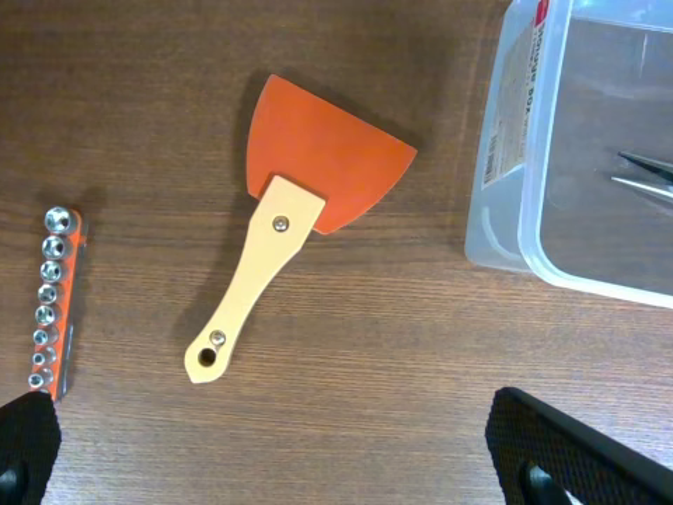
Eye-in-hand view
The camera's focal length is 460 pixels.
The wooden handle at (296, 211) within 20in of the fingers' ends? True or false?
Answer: true
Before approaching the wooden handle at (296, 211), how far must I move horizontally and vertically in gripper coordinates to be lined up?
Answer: right 0.5in; down 0.9in
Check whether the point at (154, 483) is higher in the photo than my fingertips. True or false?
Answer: false
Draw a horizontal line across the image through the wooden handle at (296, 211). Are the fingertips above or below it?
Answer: below
